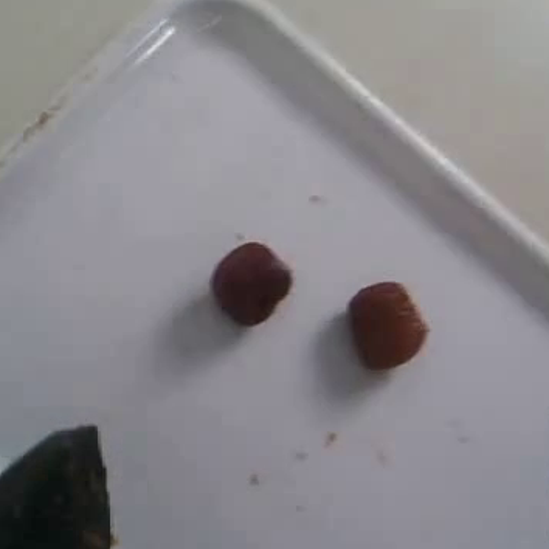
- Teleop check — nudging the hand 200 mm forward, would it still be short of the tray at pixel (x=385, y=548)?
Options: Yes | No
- No
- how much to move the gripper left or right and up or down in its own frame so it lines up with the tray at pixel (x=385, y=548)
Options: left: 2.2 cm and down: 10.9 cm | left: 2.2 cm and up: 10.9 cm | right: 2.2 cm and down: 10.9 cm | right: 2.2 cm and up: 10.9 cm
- right: 2.2 cm and down: 10.9 cm
